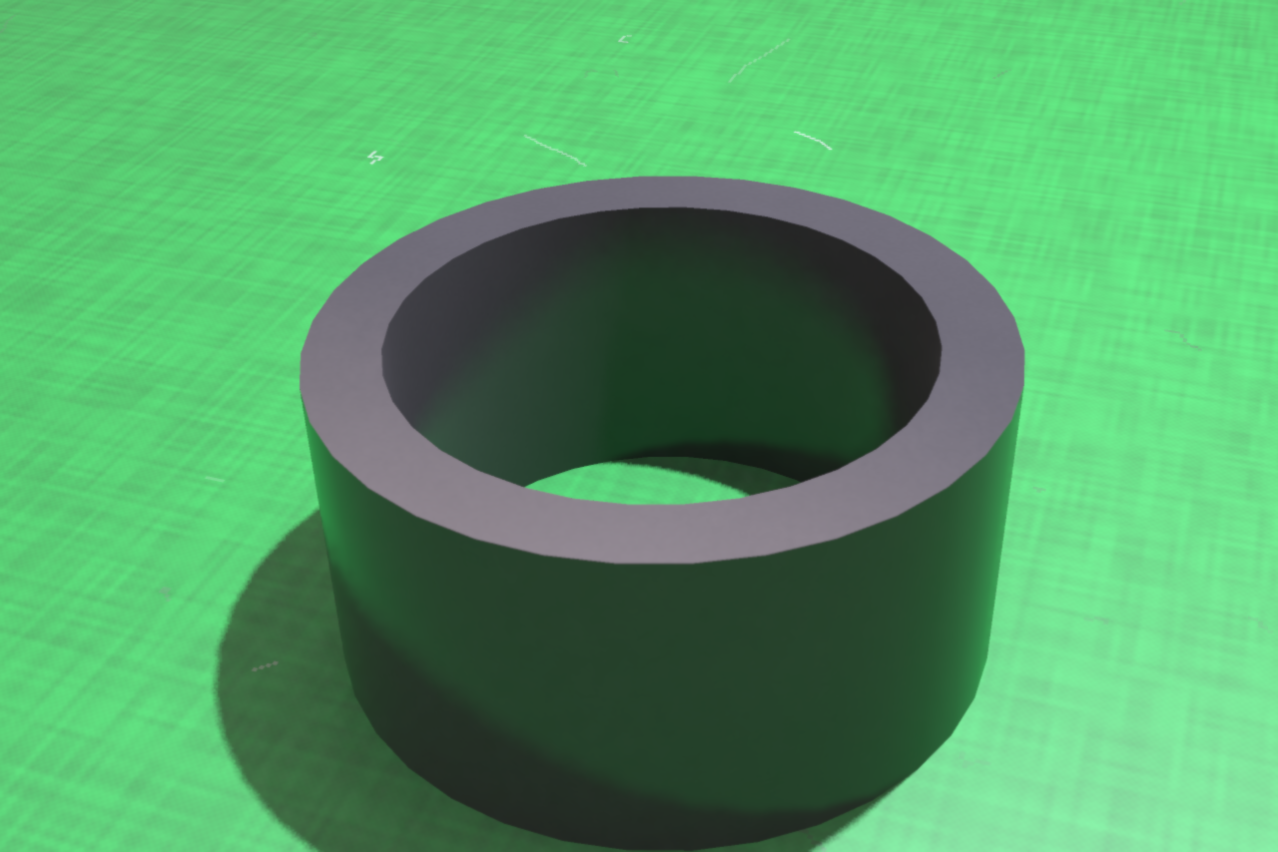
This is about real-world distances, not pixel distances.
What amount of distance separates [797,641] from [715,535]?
0.058ft

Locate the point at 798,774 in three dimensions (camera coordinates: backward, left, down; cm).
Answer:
(-20.8, -2.0, 4.4)

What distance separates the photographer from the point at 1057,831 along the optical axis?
0.700 ft

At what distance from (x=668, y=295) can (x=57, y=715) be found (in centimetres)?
11.2

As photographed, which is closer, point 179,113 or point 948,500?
point 948,500

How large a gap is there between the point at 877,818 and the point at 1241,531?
0.288 feet

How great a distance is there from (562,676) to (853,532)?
39 millimetres

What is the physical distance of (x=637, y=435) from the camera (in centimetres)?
28.0

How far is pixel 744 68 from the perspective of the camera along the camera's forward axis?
0.42 meters

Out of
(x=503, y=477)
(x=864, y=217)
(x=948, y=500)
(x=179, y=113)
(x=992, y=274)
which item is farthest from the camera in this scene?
(x=179, y=113)

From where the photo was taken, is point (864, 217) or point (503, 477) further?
point (503, 477)

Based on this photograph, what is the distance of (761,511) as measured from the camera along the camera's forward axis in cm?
19.2

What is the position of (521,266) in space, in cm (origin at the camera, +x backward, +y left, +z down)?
(-25.4, 1.8, -2.5)

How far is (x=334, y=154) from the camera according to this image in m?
0.39

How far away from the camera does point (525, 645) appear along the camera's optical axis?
7.71 inches

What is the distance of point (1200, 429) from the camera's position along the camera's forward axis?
28.7cm

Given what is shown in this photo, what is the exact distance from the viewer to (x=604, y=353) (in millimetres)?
270

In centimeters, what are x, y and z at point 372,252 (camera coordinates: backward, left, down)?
(-34.5, 5.6, -3.6)

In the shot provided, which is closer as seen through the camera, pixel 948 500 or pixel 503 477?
pixel 948 500

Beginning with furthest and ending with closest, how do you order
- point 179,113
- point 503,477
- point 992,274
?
point 179,113
point 992,274
point 503,477

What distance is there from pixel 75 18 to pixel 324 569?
26.6 cm

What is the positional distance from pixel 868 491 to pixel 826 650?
2.0cm

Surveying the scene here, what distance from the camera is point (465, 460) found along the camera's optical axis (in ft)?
0.86
